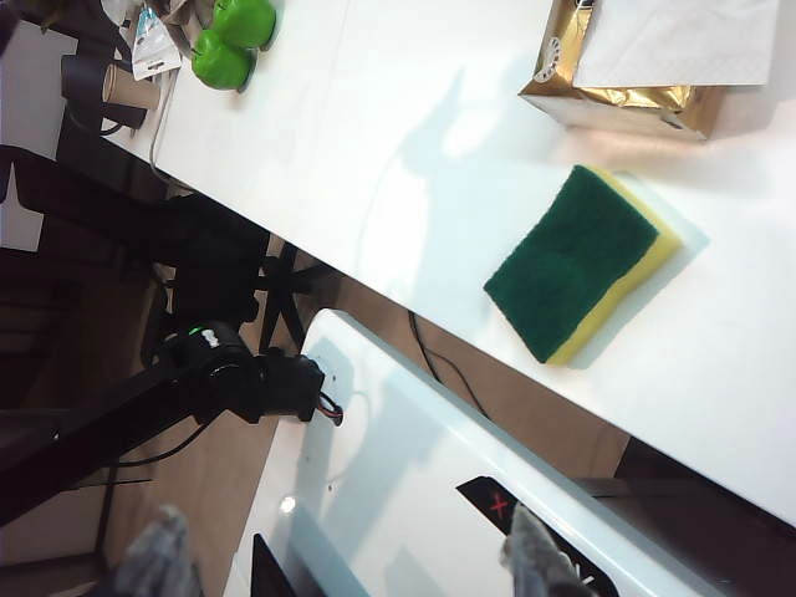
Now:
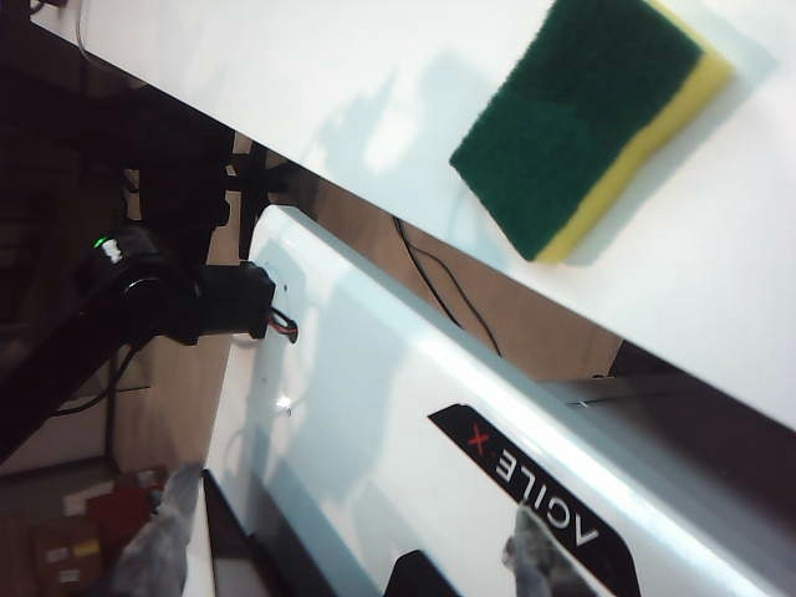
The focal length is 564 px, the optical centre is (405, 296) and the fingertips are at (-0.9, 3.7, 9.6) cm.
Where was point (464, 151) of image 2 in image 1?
[494, 281]
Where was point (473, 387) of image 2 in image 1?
[496, 464]
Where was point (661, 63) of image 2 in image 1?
[633, 235]
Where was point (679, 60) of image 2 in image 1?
[645, 234]
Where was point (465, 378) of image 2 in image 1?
[490, 456]
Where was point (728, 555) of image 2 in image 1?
[695, 595]
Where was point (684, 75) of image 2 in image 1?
[649, 243]
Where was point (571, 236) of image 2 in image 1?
[572, 347]
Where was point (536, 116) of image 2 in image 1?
[547, 262]
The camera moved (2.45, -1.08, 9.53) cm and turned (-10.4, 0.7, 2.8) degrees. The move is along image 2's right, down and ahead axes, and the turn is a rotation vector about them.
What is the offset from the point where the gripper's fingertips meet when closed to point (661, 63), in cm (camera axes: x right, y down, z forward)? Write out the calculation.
Same point in image 1: (633, 235)
Lens distortion: small
Without the rotation = (633, 235) rotated by (10.4, -0.7, -2.8) degrees = (628, 117)
Shift in y = 117 − 63 = 54 px
Pixels from centre = 117 − 296 = -179 px
Depth = (focal length × move down − pixels from centre × move ahead) ÷ shift = (564 × (-1.08) − (-179) × 9.53) ÷ 54 = (-609.12 − (-1705.87)) ÷ 54 = 1096.75 ÷ 54 = 20.3 cm
Right of the camera = (x − centre x) × depth ÷ focal length = (661 − 405) × 20.3 ÷ 564 = 9.2 cm
Down from the camera = (y − centre y) × depth ÷ focal length = (63 − 296) × 20.3 ÷ 564 = -8.4 cm
From the fingertips = (right, down, depth) − fingertips = (9.2, -8.4, 20.3) − (-0.9, 3.7, 9.6) = (10.1, -12.1, 10.7) cm
Would closing now pinch that exact spot? no
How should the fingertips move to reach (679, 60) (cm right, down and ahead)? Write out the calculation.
Same point in image 1: (645, 234)
Lens distortion: small
Without the rotation = (645, 234) rotated by (10.4, -0.7, -2.8) degrees = (640, 116)
Shift in y = 116 − 60 = 56 px
Pixels from centre = 116 − 296 = -180 px
Depth = (focal length × move down − pixels from centre × move ahead) ÷ shift = (564 × (-1.08) − (-180) × 9.53) ÷ 56 = (-609.12 − (-1715.4)) ÷ 56 = 1106.28 ÷ 56 = 19.8 cm
Right of the camera = (x − centre x) × depth ÷ focal length = (679 − 405) × 19.8 ÷ 564 = 9.6 cm
Down from the camera = (y − centre y) × depth ÷ focal length = (60 − 296) × 19.8 ÷ 564 = -8.3 cm
From the fingertips = (right, down, depth) − fingertips = (9.6, -8.3, 19.8) − (-0.9, 3.7, 9.6) = (10.5, -12.0, 10.2) cm
Would closing now pinch that exact spot? no
